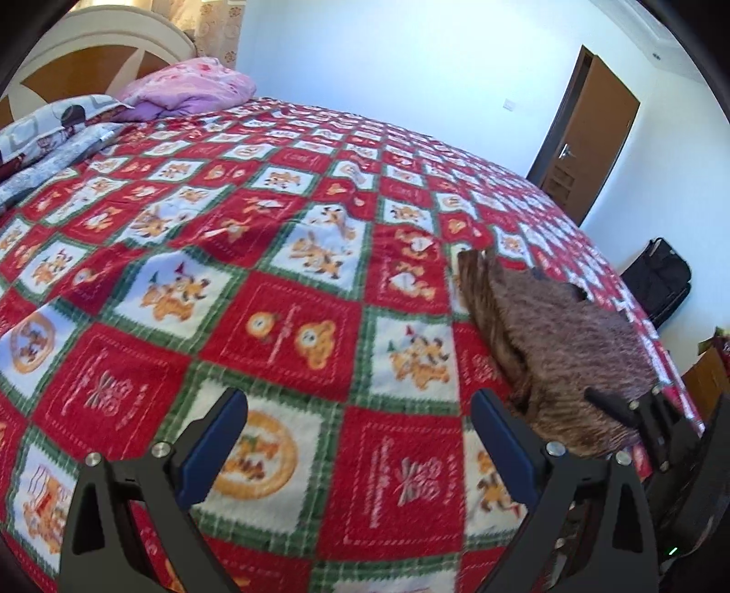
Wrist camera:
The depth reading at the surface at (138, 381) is 0.123 m.
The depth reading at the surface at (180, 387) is 0.132 m.
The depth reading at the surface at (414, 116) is 1.707 m.
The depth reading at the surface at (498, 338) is 0.219 m.
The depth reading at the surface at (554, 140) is 1.560 m.
